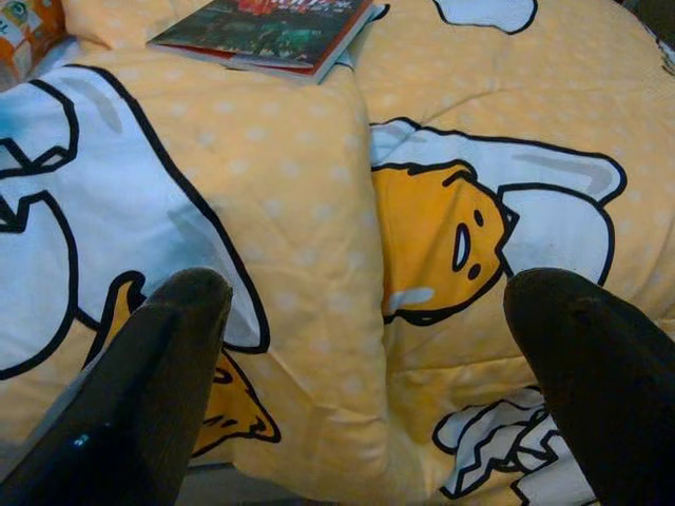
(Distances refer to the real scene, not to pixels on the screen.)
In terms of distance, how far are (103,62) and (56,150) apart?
0.261 feet

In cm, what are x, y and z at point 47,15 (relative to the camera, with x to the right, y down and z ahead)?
(-24.3, -19.9, 35.4)

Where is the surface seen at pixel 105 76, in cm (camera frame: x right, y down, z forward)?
(-15.4, -11.7, 28.0)

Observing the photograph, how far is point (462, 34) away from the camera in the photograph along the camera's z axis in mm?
439

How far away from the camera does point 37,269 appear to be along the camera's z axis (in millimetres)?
232

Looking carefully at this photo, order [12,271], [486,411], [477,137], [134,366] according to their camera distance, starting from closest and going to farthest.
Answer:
[134,366] → [12,271] → [477,137] → [486,411]

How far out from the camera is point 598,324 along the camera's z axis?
0.235 feet

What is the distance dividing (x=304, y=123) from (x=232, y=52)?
0.114 meters

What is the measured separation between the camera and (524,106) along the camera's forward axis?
1.204ft

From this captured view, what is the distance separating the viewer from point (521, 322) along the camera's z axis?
0.317ft

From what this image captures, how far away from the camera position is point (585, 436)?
0.254ft

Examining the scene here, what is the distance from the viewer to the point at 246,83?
0.288m

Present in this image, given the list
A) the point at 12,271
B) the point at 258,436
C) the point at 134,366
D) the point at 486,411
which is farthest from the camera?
the point at 486,411

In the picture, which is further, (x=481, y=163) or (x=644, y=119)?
(x=644, y=119)

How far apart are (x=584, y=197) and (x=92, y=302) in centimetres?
34.1

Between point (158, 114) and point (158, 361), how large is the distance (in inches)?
9.33

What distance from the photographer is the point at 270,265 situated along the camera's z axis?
0.231 metres

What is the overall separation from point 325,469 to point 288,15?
36.6 centimetres

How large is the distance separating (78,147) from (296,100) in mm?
136

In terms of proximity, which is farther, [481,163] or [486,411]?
[486,411]

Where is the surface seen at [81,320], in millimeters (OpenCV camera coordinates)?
(-138, 37, 228)

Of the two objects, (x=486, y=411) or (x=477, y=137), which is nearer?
(x=477, y=137)

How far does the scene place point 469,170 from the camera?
1.043ft
